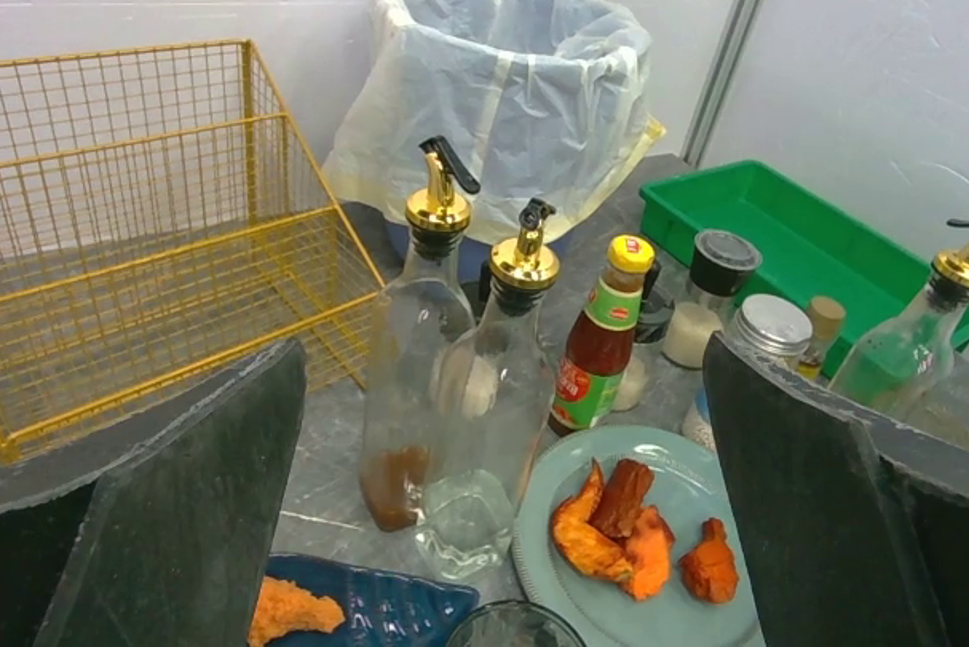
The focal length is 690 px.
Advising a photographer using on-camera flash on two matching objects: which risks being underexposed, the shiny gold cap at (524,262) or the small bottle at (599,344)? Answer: the small bottle
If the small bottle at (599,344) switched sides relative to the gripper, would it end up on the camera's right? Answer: no
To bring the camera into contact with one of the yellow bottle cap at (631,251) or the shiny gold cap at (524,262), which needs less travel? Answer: the shiny gold cap
